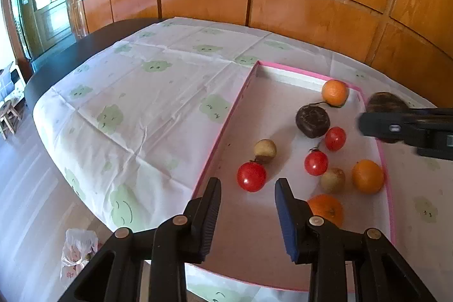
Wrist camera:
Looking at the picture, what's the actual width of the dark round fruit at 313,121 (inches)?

2 inches.

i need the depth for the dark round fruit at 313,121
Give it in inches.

9 inches.

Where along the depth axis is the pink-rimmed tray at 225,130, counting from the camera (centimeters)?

21 centimeters.

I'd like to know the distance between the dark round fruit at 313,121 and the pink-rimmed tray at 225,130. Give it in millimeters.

104 millimeters.

